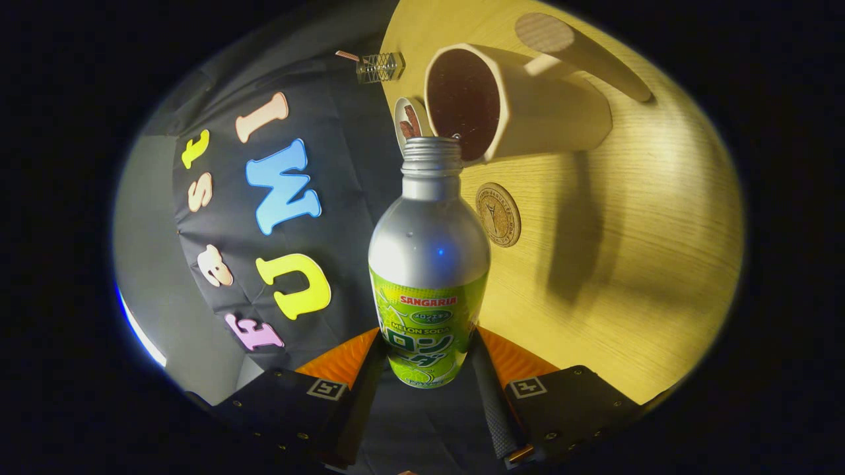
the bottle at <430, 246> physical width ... 6cm
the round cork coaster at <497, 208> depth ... 27cm
